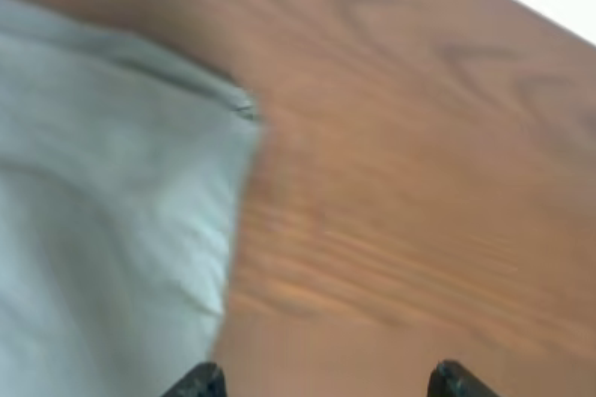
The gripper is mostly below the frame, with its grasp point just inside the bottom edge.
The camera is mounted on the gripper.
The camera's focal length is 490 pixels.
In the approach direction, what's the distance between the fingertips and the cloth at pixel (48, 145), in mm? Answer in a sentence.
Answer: The cloth at pixel (48, 145) lies ahead of the gripper tips, along the gripper axis, by 180 millimeters.
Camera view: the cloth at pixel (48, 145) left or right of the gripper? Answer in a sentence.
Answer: The lateral correction needed for the cloth at pixel (48, 145) is to the left.
